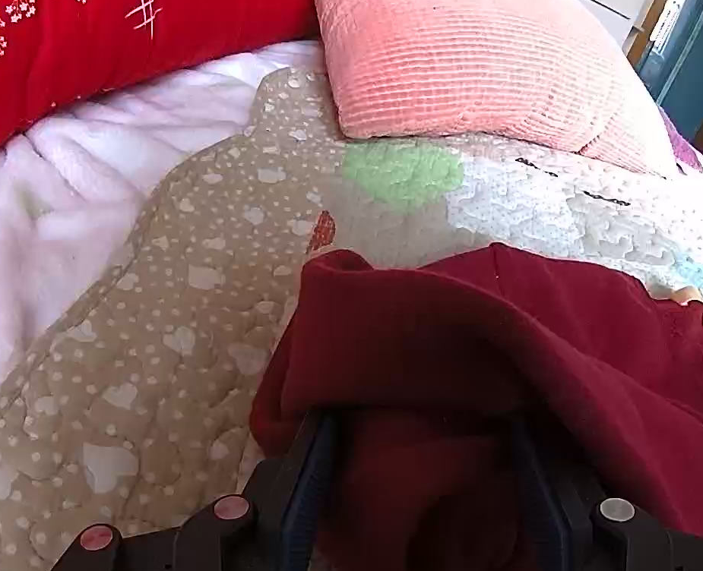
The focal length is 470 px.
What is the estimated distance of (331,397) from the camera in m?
0.110

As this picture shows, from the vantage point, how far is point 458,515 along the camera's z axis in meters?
0.106

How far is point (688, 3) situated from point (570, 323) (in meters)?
3.372

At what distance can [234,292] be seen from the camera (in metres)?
0.196

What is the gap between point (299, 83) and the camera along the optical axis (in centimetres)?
37.2

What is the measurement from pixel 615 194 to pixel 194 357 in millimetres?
386

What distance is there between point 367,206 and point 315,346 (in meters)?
0.169

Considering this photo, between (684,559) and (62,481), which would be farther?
(62,481)

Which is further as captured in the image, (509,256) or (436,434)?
(509,256)

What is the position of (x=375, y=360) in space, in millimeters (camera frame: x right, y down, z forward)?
(5, 17, 107)

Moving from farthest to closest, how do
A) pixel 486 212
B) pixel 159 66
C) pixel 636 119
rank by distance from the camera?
pixel 636 119
pixel 159 66
pixel 486 212

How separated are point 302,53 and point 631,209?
373 mm

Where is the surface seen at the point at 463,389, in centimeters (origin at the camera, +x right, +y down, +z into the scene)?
(2.5, 2.3, 10.2)

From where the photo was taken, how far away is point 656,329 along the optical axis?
0.225 meters

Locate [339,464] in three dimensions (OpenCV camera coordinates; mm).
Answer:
(-4, 43, 108)

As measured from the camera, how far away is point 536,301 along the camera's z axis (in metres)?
0.215

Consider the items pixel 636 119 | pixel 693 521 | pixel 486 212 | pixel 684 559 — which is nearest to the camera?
pixel 684 559

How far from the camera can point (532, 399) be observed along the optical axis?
0.098 m

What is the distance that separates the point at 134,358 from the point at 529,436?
0.133 m

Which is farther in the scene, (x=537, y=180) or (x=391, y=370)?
(x=537, y=180)

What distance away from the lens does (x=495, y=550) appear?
11.2 centimetres

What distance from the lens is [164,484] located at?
0.126m

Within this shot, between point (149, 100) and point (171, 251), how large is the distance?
0.690ft
